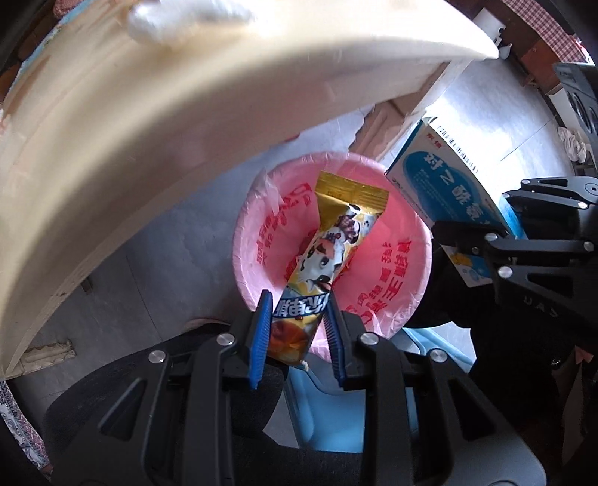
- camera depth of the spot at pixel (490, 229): 9.6 cm
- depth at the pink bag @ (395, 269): 34.0 cm
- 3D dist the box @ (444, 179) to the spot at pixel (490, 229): 4.0 cm
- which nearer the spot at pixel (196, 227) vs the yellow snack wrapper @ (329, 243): The yellow snack wrapper @ (329, 243)
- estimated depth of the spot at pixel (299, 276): 10.8 cm
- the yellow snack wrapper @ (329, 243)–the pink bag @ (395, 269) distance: 27.6 cm
